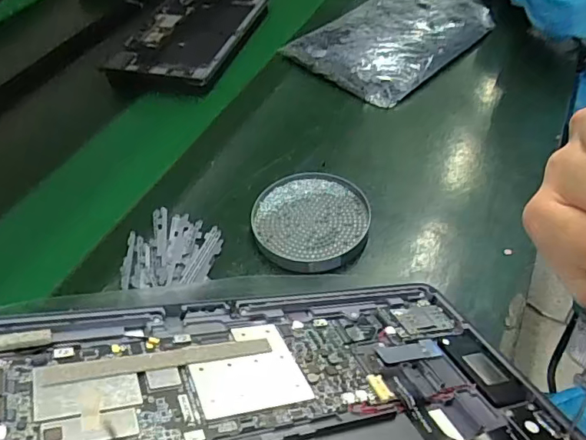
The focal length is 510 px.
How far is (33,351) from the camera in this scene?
16.4 centimetres

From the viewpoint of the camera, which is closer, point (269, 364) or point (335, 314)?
point (269, 364)

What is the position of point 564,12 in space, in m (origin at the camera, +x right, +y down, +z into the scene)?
(0.324, -0.247, 0.595)

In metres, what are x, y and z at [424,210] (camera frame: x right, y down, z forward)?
(0.133, -0.010, 0.512)

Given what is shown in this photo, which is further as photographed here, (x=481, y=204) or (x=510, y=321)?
(x=481, y=204)

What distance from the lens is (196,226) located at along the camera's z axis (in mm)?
512

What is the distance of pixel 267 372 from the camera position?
17.9 cm

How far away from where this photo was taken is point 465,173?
54.2 centimetres

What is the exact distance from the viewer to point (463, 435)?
177 mm

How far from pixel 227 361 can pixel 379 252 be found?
0.319 metres

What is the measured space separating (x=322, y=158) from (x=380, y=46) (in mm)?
203

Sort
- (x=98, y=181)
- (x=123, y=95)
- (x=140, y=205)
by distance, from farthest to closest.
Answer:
(x=123, y=95) → (x=98, y=181) → (x=140, y=205)

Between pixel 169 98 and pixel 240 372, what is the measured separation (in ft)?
1.843

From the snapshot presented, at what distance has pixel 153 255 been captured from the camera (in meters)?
0.484

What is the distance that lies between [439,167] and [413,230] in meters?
0.098

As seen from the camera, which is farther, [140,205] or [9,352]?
[140,205]

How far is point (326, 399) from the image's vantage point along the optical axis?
175 mm

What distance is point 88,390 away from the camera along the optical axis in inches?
6.14

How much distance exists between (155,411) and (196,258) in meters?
0.331

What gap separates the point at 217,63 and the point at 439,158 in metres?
0.325

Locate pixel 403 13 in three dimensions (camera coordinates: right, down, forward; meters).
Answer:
(0.158, -0.295, 0.723)

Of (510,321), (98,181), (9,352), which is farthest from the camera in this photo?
(98,181)

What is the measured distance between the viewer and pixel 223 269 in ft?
1.565
